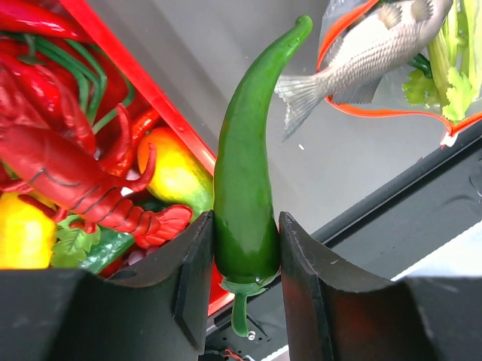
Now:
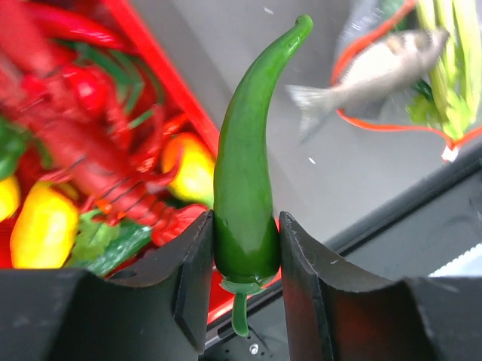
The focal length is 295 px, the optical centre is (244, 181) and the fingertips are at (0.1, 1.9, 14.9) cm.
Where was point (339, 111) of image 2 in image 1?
[327, 98]
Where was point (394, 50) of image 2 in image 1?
[388, 22]
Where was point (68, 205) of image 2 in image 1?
[43, 213]
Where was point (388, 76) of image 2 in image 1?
[382, 54]
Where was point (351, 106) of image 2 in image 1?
[340, 92]
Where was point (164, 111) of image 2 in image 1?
[133, 108]
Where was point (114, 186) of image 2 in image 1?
[84, 196]
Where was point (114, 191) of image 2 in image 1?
[85, 201]
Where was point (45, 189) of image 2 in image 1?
[15, 198]
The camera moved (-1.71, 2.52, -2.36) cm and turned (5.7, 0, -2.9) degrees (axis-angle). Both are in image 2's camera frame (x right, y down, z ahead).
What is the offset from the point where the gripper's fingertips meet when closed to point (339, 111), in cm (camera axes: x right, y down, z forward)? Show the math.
Match in image 1: (327, 98)
Lens distortion: small
Without the rotation = (327, 98) rotated by (-5.7, 0, 2.9) degrees = (328, 133)
Disparity in y = 133 - 111 = 22 px
Pixels from centre = 133 - 181 = -48 px
Depth = (focal length · move down - pixels from centre · move ahead) / disparity = (295 · 2.52 - (-48) · (-2.36)) / 22 = (743.4 - 113.28) / 22 = 630.12 / 22 = 28.6 cm
Right of the camera = (x - centre x) · depth / focal length = (339 - 244) · 28.6 / 295 = 9.2 cm
Down from the camera = (y - centre y) · depth / focal length = (111 - 181) · 28.6 / 295 = -6.8 cm
From the fingertips = (right, down, depth) - fingertips = (9.2, -6.8, 28.6) - (0.1, 1.9, 14.9) = (9.1, -8.7, 13.7) cm
Between the fingers? no
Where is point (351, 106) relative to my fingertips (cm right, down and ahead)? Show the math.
Match in image 1: (340, 92)
Lens distortion: small
Without the rotation = (340, 92) rotated by (-5.7, 0, 2.9) degrees = (341, 128)
Disparity in y = 128 - 106 = 22 px
Pixels from centre = 128 - 181 = -53 px
Depth = (focal length · move down - pixels from centre · move ahead) / disparity = (295 · 2.52 - (-53) · (-2.36)) / 22 = (743.4 - 125.08) / 22 = 618.32 / 22 = 28.1 cm
Right of the camera = (x - centre x) · depth / focal length = (351 - 244) · 28.1 / 295 = 10.2 cm
Down from the camera = (y - centre y) · depth / focal length = (106 - 181) · 28.1 / 295 = -7.1 cm
From the fingertips = (right, down, depth) - fingertips = (10.2, -7.1, 28.1) - (0.1, 1.9, 14.9) = (10.1, -9.0, 13.2) cm
Between the fingers? no
